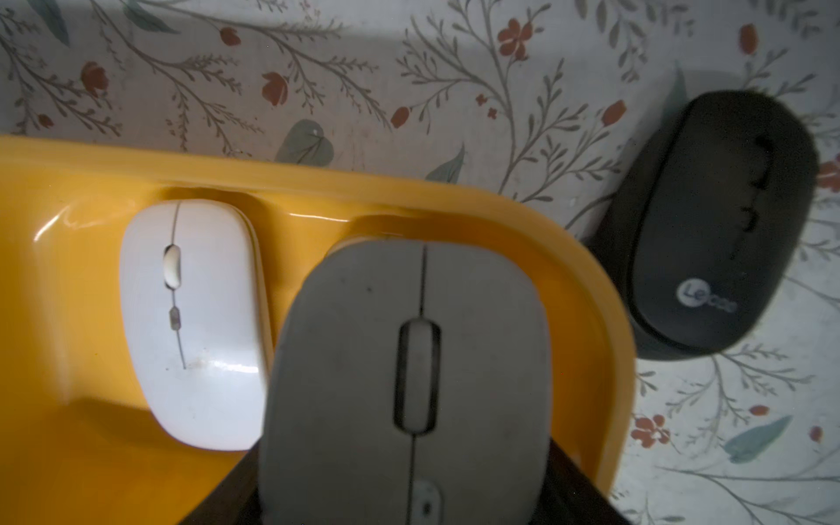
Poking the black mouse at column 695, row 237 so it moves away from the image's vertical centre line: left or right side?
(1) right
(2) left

(2) left

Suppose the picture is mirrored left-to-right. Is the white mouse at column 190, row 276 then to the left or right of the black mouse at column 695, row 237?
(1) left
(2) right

(2) right

